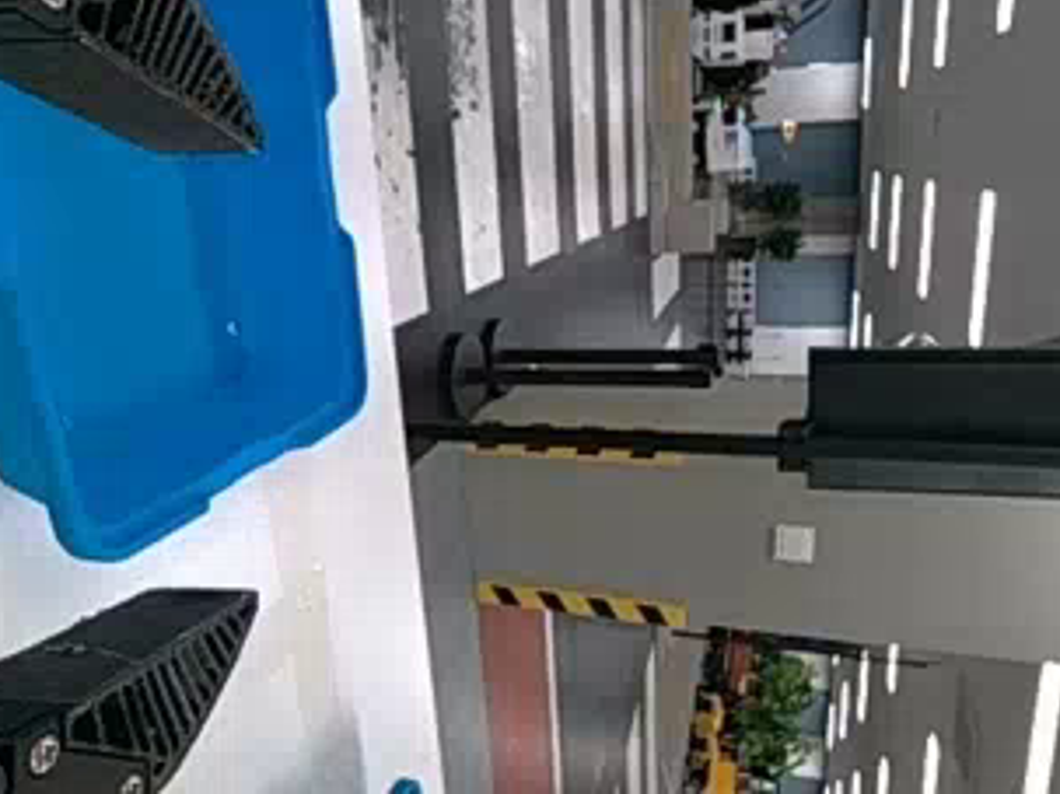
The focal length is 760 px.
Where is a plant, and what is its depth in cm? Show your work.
Pixel: (774, 743)
Edges: (739, 712), (798, 719)
Size in the image = √((798 - 739)² + (719 - 712)²) = 59 px
Physical size ≈ 79.0 cm
Distance = focal length × physical size / size in the image = 760 × 79.0 / 59 = 1017.6 cm
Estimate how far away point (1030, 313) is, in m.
4.72
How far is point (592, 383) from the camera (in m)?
2.60
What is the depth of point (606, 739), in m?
5.32
